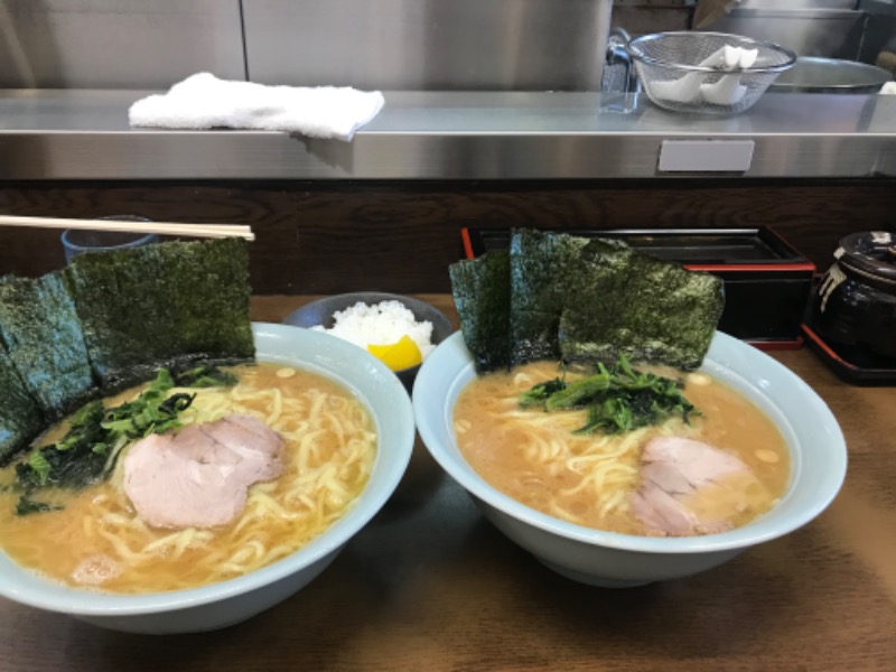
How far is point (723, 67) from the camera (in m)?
0.64
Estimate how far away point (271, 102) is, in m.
0.58
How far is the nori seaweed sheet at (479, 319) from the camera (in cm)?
43.8
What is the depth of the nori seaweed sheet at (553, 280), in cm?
45.6
